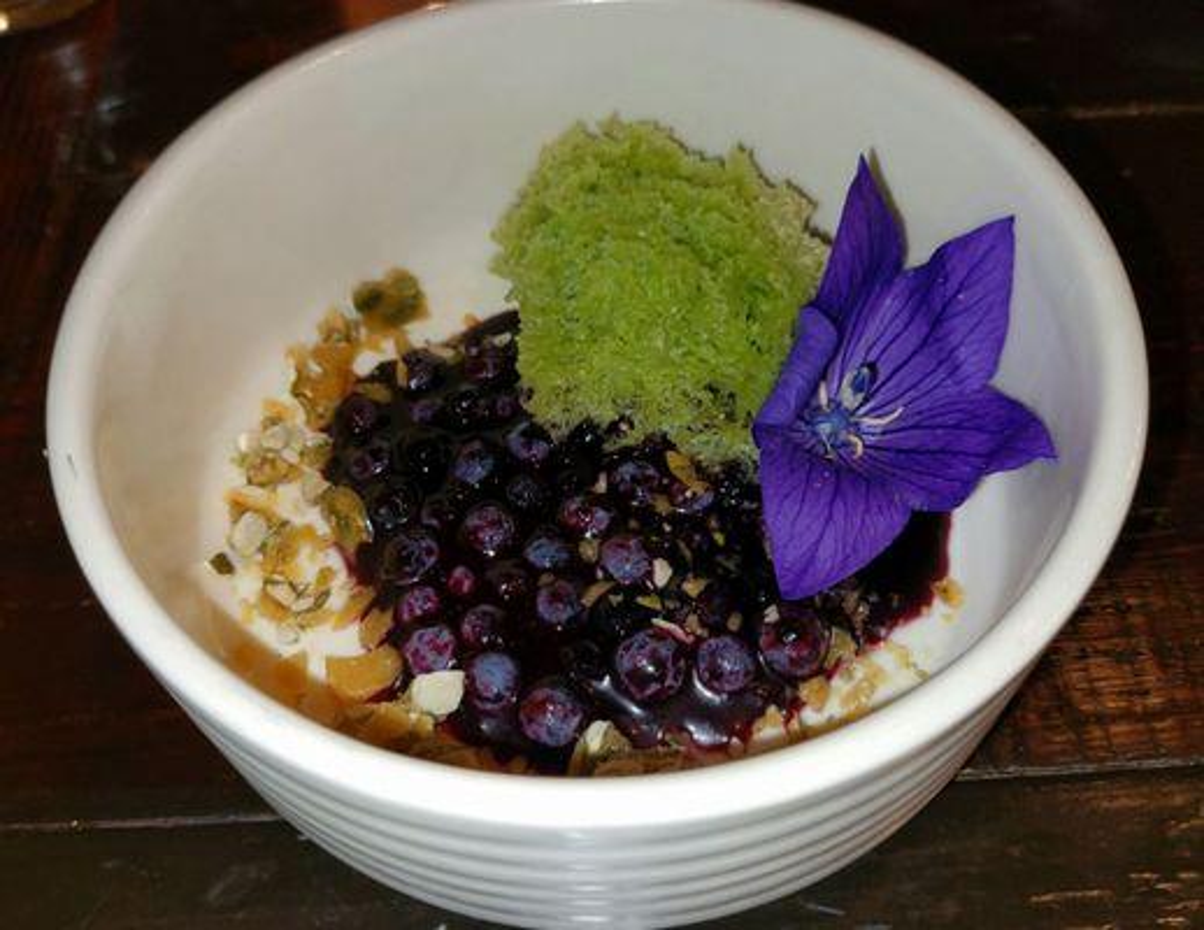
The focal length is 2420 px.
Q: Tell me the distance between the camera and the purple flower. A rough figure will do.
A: roughly 31 centimetres
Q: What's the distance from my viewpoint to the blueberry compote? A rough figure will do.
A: roughly 31 centimetres
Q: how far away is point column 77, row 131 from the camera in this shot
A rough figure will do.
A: roughly 39 centimetres
